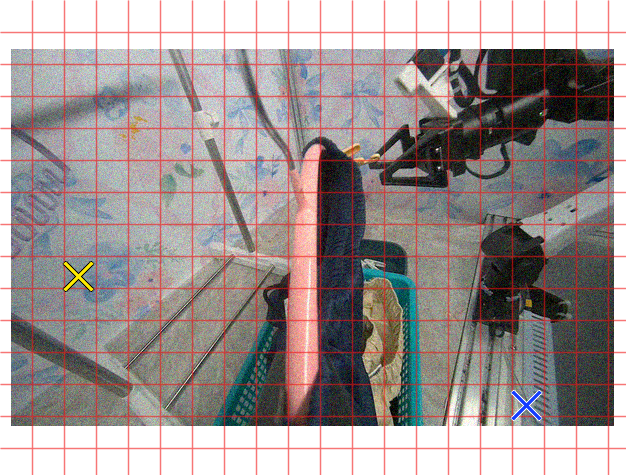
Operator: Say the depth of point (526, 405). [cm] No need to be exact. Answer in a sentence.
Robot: It's 33cm away.
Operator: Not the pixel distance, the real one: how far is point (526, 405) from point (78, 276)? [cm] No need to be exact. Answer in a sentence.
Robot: It comes to 92cm.
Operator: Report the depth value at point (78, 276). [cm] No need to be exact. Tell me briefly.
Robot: 50cm or so.
